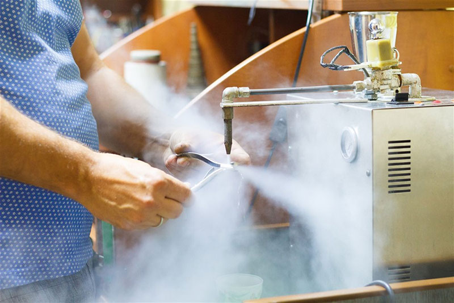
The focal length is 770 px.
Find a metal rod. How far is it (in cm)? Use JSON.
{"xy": [291, 102], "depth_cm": 90.7}
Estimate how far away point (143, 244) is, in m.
1.248
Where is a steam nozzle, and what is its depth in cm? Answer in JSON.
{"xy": [227, 128], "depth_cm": 90.3}
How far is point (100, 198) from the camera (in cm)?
81.8
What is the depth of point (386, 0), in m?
1.094
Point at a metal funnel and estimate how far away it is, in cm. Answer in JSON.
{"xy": [365, 33], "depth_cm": 99.4}
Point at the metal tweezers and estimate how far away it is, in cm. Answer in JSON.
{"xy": [210, 171], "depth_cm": 93.4}
